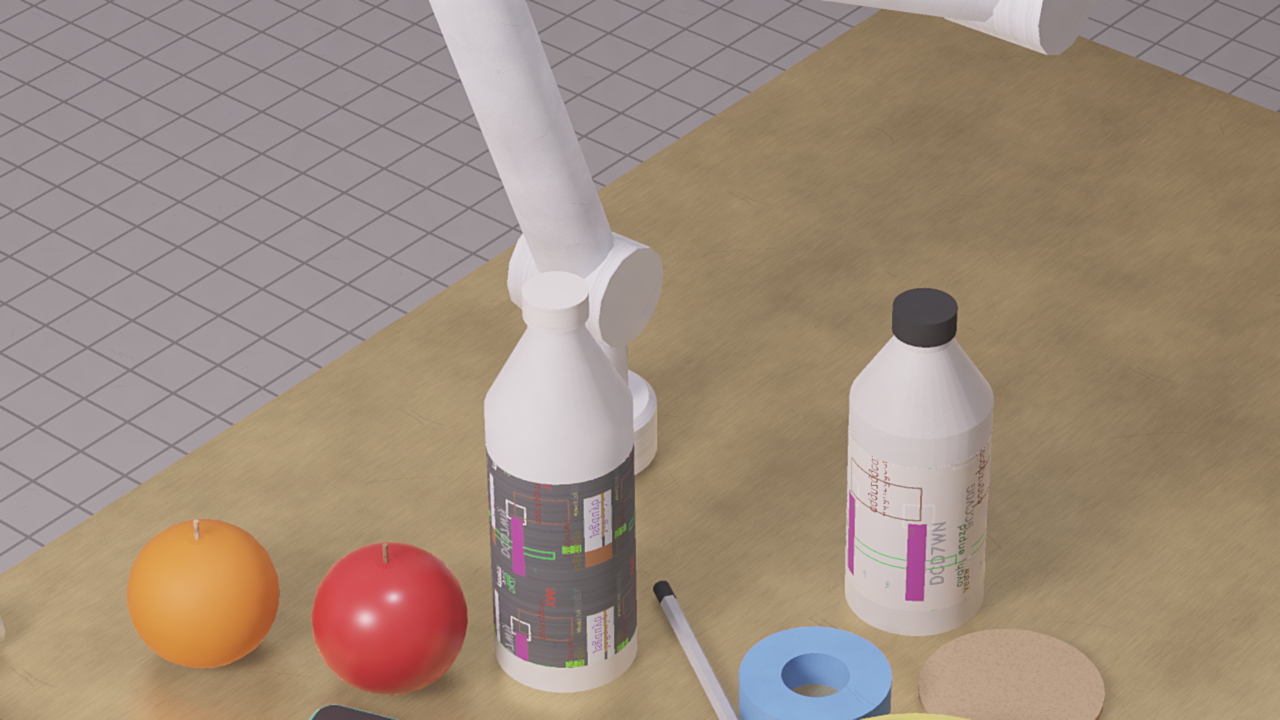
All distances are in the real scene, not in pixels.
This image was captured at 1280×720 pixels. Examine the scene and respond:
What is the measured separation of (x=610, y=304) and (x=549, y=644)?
0.594 ft

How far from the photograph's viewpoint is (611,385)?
1.684 metres

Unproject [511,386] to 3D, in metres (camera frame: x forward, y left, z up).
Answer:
(1.679, 0.058, -0.012)

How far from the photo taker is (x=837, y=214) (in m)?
2.088

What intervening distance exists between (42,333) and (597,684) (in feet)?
4.848

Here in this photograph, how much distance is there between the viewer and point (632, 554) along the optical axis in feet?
5.702

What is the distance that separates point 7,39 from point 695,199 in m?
1.587

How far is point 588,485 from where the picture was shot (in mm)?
1688

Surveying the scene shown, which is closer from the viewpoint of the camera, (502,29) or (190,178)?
(502,29)

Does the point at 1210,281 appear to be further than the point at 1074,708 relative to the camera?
Yes

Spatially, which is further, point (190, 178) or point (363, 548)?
point (190, 178)

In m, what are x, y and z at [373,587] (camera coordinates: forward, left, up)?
(1.718, 0.123, -0.105)

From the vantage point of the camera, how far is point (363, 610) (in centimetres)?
171.5

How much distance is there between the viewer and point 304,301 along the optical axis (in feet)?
10.423

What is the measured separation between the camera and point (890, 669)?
1736 mm

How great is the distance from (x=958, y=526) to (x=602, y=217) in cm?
22.9

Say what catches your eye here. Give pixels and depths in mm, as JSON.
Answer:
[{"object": "bottle", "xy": [561, 499], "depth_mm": 1689}]

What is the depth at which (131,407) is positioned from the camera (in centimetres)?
305.4
